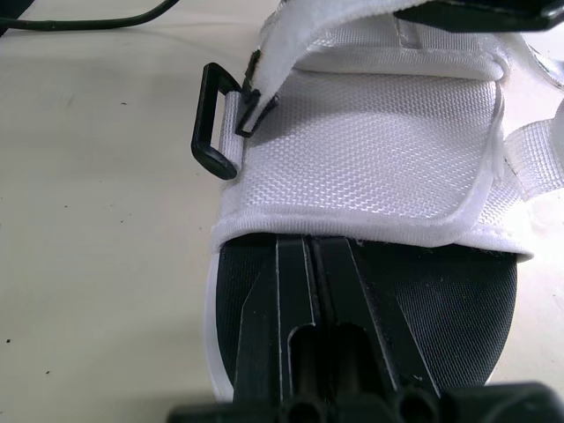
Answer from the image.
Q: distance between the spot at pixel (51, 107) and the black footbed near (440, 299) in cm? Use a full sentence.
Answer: The straight-line distance between the spot at pixel (51, 107) and the black footbed near (440, 299) is 18.7cm.
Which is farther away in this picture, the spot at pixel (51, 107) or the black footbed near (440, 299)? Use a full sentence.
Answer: Of the two, the spot at pixel (51, 107) and the black footbed near (440, 299), the farther is the spot at pixel (51, 107).
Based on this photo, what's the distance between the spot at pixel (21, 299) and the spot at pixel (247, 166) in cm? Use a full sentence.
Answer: The direct distance between the spot at pixel (21, 299) and the spot at pixel (247, 166) works out to 8.1cm.
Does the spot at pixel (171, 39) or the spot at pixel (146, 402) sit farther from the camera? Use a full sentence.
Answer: Of the spot at pixel (171, 39) and the spot at pixel (146, 402), the one with the larger depth is the spot at pixel (171, 39).
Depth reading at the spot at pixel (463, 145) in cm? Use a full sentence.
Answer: The picture puts the spot at pixel (463, 145) at a depth of 10.2cm.
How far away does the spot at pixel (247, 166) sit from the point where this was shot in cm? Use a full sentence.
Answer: From where the picture was taken, the spot at pixel (247, 166) is about 9.5cm away.
